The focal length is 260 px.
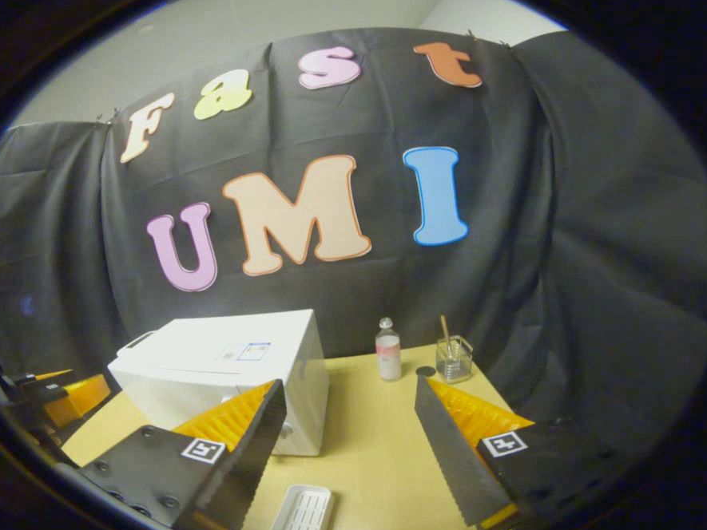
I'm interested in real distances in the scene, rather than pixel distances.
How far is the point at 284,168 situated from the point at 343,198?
0.183m

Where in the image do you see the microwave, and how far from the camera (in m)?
(218,369), 0.335 m

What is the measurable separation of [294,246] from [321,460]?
0.580 metres

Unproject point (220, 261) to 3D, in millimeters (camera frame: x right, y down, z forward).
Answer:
(-389, -17, 682)

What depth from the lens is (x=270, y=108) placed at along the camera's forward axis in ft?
1.937

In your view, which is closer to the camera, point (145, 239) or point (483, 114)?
point (483, 114)

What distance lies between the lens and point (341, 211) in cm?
64.4

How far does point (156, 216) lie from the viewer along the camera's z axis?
2.143 ft

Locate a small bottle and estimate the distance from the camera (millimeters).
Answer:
[387,352], 583 millimeters

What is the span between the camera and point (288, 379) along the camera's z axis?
318mm

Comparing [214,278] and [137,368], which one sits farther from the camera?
[214,278]

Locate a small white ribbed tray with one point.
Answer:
(304,512)

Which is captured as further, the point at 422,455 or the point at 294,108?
the point at 294,108

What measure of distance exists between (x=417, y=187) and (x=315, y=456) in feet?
2.430

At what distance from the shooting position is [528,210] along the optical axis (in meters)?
0.618

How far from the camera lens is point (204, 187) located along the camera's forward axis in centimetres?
63.5

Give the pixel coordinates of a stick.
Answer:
(444, 327)

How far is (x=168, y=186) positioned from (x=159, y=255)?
0.858 feet

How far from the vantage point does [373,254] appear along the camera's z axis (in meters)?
0.674

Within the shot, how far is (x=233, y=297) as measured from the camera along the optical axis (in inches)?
27.74

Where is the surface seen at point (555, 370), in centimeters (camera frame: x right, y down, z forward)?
(72.1, 40.4, 61.8)
